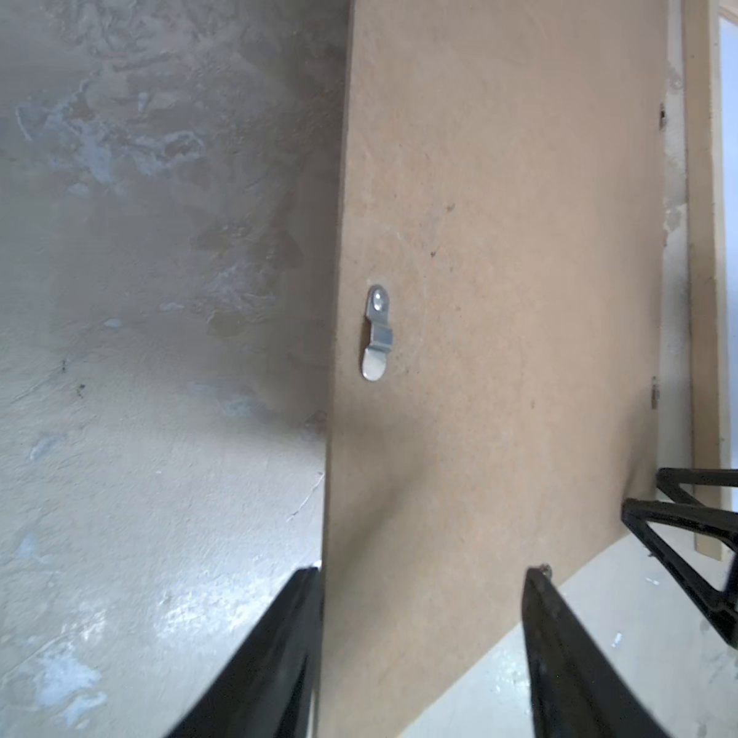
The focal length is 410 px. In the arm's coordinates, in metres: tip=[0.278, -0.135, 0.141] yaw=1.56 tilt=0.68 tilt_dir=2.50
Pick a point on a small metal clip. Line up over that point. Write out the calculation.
Small metal clip: pixel (379, 301)
Spot straight below the gripper: (380, 556)
Offset right in the picture ≈ -0.004 m
Offset up in the picture ≈ 0.066 m
Picture right, in the arm's axes = (cos(yaw), sin(yaw)) = (cos(1.56), sin(1.56)) = (0.011, 1.000)
Picture up, in the arm's axes = (-sin(yaw), cos(yaw)) = (-1.000, 0.011)
Move = offset right × picture right + offset up × picture up = -0.004 × (0.011, 1.000) + 0.066 × (-1.000, 0.011) = (-0.066, -0.003) m
Target = tip + move = (0.278, -0.135) + (-0.066, -0.003) = (0.212, -0.138) m
Length of the move = √((-0.066)² + (-0.003)²) = 0.066 m
Lined up before the move (within 0.02 m)? 0.066 ≥ 0.02, so no
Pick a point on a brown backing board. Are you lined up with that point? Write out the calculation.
Brown backing board: pixel (502, 195)
Spot straight below the gripper: (380, 556)
Offset right in the picture ≈ 0.051 m
Offset up in the picture ≈ 0.110 m
Picture right, in the arm's axes = (cos(yaw), sin(yaw)) = (cos(1.56), sin(1.56)) = (0.011, 1.000)
Picture up, in the arm's axes = (-sin(yaw), cos(yaw)) = (-1.000, 0.011)
Move = offset right × picture right + offset up × picture up = 0.051 × (0.011, 1.000) + 0.110 × (-1.000, 0.011) = (-0.109, 0.052) m
Target = tip + move = (0.278, -0.135) + (-0.109, 0.052) = (0.169, -0.083) m
Length of the move = √((-0.109)² + 0.052²) = 0.121 m
Lined up (within 0.02 m)? 0.121 ≥ 0.02, so no
